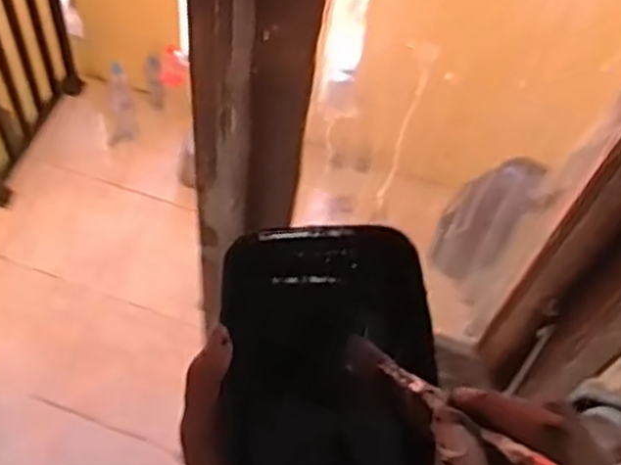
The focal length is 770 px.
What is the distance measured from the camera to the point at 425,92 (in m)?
0.705

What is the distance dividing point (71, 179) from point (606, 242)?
2.113 metres

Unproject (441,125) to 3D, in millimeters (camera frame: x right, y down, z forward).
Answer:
(121, -99, 736)

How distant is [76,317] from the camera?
7.439ft

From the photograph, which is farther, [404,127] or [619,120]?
[404,127]

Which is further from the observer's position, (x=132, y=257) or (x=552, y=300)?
(x=132, y=257)

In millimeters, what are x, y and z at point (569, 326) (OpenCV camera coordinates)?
(270, 100, 832)

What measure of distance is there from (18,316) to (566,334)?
5.821ft

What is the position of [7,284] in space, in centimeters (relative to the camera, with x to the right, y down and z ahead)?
(-92.9, 15.8, 227.3)

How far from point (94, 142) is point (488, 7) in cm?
218.5

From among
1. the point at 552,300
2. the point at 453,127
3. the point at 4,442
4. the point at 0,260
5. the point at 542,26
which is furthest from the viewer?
the point at 0,260

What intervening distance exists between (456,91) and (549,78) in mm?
78

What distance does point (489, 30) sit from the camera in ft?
2.091

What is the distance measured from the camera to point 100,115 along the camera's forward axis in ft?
8.654

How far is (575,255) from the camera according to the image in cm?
80.3

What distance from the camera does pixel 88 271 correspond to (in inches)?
98.24

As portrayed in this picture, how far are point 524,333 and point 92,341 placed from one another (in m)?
1.597

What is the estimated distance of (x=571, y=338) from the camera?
2.709 ft

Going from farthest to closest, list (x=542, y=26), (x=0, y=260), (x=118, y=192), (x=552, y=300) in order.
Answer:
(x=118, y=192), (x=0, y=260), (x=552, y=300), (x=542, y=26)

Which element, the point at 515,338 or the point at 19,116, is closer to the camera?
the point at 515,338

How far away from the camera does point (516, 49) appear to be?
0.645 metres

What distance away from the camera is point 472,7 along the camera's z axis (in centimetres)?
62.5

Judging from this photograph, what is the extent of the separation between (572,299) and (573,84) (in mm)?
275
